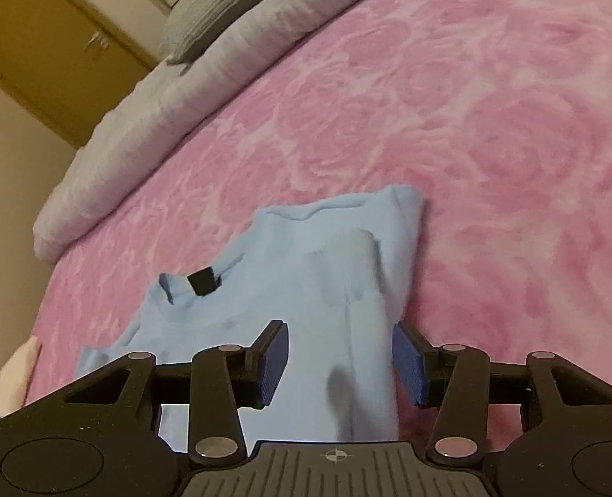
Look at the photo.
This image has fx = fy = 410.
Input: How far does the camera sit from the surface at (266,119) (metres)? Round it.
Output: 0.56 metres from the camera.
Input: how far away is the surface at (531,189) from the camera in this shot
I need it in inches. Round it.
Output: Around 8 inches.
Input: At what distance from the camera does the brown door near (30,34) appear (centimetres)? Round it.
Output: Roughly 160 centimetres from the viewpoint.
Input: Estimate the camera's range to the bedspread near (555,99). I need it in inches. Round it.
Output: It's 9 inches away.
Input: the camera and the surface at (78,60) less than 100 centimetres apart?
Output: No.
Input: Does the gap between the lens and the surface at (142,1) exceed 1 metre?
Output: Yes.
